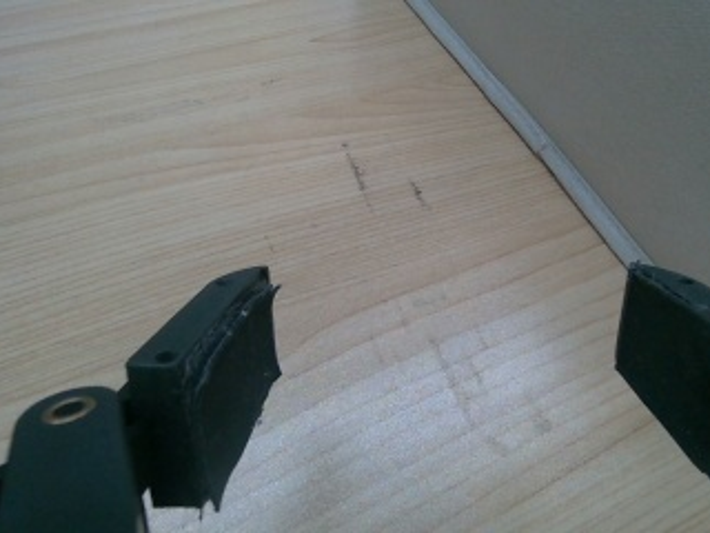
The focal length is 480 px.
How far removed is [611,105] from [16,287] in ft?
0.725

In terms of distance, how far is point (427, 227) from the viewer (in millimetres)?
190

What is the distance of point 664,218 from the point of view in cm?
15.6

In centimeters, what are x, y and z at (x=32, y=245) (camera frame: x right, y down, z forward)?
(-12.1, -0.8, 19.2)

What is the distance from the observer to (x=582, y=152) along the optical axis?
0.608 ft

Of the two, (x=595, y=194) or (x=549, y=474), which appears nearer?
(x=549, y=474)

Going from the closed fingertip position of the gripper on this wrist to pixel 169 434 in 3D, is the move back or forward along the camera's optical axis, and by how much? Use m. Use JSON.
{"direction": "back", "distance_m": 0.043}

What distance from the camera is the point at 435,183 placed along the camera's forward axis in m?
0.202

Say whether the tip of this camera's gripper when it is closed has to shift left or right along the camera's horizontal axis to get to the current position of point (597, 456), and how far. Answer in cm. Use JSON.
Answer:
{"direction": "right", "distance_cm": 5.4}

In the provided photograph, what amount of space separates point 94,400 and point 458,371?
0.114 meters

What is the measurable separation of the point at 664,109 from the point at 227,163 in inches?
6.57

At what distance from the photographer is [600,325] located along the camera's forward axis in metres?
0.164

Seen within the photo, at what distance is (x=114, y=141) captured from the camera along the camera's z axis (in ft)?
0.729

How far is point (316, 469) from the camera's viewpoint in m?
0.144

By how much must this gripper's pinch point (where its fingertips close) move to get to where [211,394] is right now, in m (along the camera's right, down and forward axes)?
(-0.041, 0.011, -0.039)

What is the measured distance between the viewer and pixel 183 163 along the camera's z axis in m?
0.213

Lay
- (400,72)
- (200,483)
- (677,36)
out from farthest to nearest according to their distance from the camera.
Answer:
(400,72) → (677,36) → (200,483)

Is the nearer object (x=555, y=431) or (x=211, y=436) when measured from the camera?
(x=211, y=436)

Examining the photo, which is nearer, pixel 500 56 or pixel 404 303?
pixel 404 303

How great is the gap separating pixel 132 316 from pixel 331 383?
0.074m

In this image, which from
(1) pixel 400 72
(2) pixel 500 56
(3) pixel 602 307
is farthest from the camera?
(1) pixel 400 72

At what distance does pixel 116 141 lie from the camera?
0.222 m

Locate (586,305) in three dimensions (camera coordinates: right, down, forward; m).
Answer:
(0.084, 0.014, 0.168)

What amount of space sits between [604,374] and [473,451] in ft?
0.172

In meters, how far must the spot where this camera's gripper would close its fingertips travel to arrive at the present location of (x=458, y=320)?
0.059

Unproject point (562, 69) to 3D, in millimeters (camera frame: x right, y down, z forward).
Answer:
(81, -77, 181)
